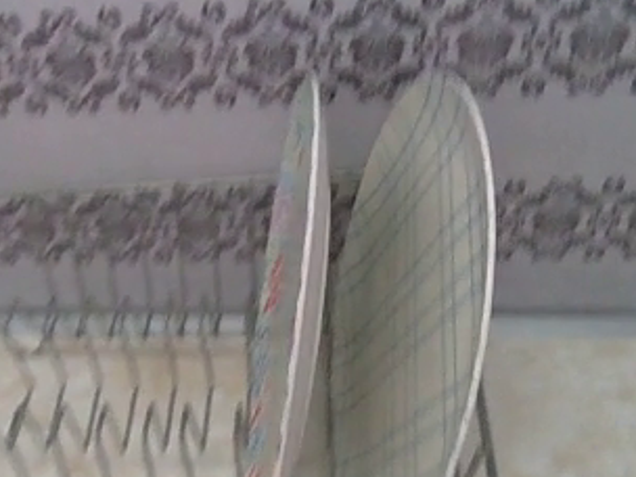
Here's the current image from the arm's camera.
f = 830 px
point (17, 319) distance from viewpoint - 610 mm
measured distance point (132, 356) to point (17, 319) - 105 mm
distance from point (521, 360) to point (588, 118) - 166 mm
